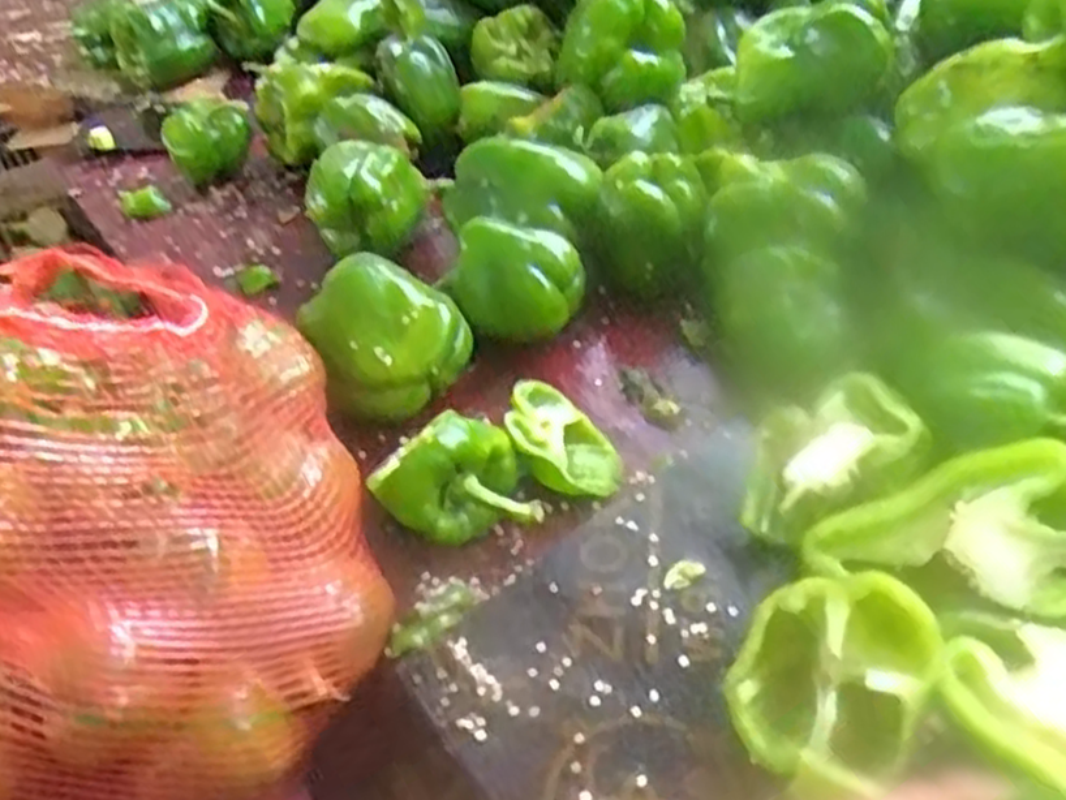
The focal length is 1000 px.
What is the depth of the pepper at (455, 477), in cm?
51.1
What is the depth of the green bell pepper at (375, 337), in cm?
58.4
